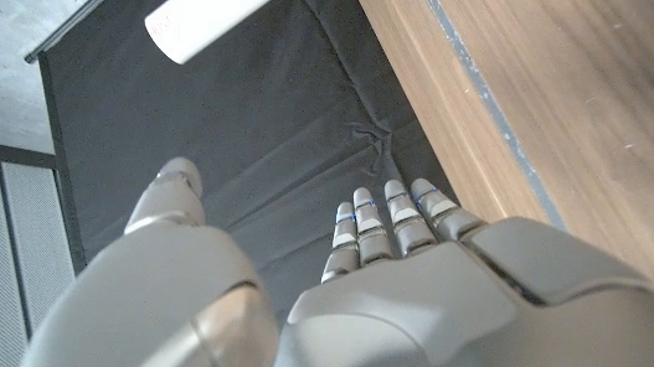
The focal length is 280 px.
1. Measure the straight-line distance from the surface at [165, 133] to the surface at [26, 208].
1.101 m
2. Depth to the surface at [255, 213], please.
0.564 m
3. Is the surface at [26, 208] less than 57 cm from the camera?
no
